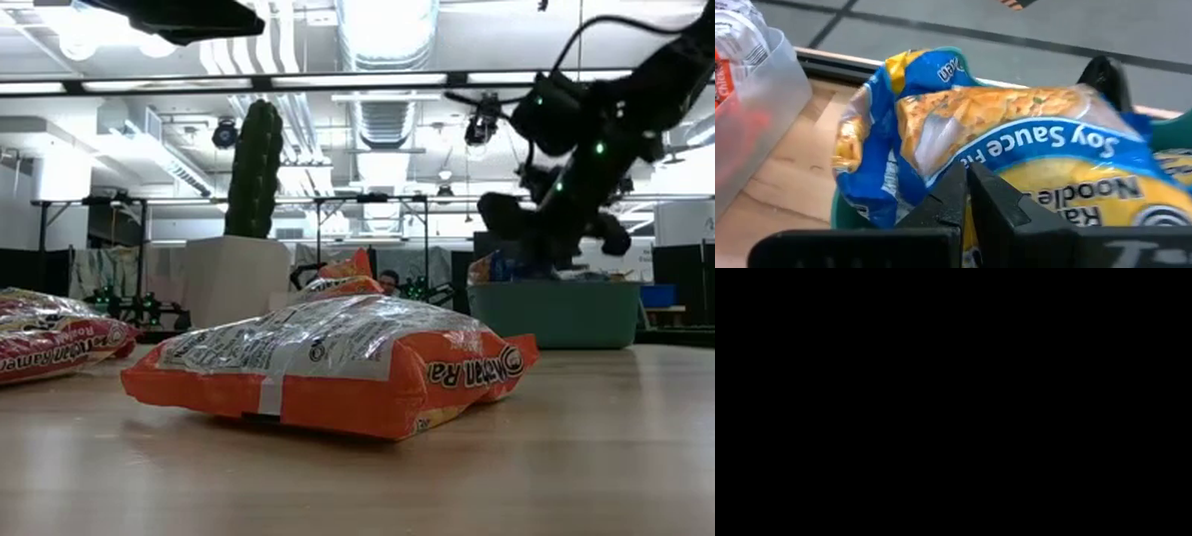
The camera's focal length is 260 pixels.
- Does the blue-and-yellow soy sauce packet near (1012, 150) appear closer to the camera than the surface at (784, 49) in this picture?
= yes
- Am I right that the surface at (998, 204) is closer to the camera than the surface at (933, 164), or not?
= yes
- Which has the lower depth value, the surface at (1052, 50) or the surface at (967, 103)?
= surface at (967, 103)
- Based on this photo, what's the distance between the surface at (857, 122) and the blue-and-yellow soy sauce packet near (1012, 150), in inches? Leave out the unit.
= 2.7
